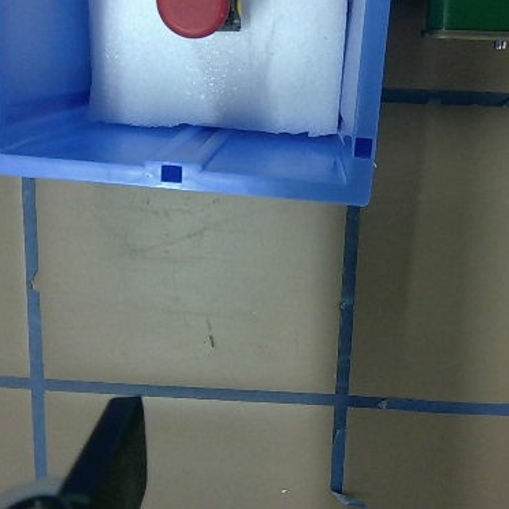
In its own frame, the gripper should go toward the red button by 6.1cm to the left and 13.1cm up.
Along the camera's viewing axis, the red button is 32.9cm out.
